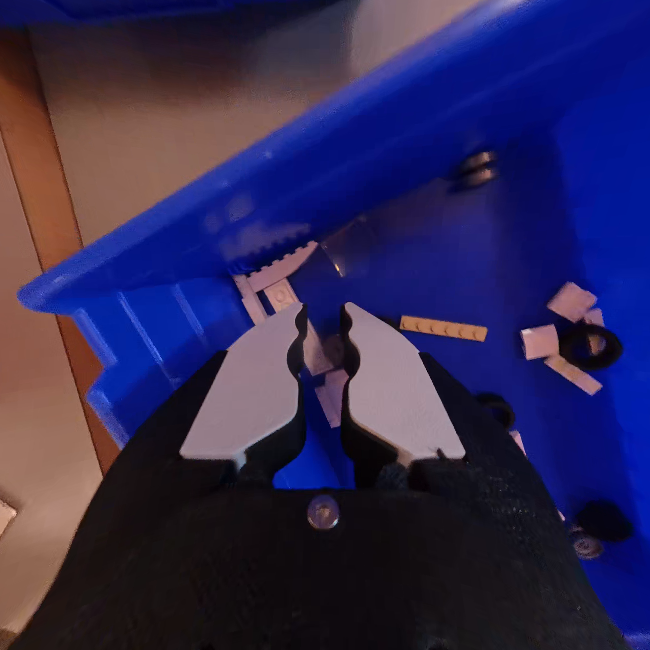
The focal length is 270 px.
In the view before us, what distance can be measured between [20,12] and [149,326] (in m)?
0.156

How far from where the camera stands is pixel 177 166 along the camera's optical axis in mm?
162

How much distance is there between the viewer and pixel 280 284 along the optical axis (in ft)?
0.541

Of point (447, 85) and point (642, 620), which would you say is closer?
point (447, 85)

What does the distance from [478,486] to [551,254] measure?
0.466 ft

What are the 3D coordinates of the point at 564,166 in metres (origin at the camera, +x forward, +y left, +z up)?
(0.131, -0.115, 0.076)

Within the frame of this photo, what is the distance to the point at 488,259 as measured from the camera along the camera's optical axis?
0.490 ft

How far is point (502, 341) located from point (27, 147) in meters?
0.296

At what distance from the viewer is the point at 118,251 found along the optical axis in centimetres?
7.1

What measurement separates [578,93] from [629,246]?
6.6cm

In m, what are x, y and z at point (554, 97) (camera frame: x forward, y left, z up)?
(0.096, -0.081, 0.080)

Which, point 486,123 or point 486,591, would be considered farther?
point 486,123

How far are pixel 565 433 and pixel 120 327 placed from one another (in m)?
0.243

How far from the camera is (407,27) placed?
0.128m

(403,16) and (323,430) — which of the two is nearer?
(403,16)

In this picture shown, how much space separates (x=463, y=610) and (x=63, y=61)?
279 mm

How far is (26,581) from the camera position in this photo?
27.0cm

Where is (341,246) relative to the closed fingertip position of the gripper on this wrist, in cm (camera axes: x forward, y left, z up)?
(1.5, -1.0, 3.7)

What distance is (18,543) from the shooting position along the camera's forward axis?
0.253m

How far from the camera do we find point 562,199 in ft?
0.448

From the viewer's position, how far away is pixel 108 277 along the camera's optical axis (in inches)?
3.28

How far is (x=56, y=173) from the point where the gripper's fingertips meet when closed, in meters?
0.189

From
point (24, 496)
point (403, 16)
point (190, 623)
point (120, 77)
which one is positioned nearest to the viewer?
point (190, 623)

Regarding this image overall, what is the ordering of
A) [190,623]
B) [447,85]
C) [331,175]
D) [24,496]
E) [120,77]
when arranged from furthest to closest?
[24,496], [120,77], [331,175], [447,85], [190,623]

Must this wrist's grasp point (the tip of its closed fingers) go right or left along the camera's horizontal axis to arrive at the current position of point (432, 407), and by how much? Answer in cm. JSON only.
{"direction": "right", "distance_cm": 3.0}

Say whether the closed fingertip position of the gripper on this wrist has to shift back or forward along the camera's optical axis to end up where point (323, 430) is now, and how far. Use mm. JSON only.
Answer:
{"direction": "forward", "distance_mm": 51}

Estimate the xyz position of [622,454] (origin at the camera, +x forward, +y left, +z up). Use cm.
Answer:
(16.7, -18.2, -7.9)
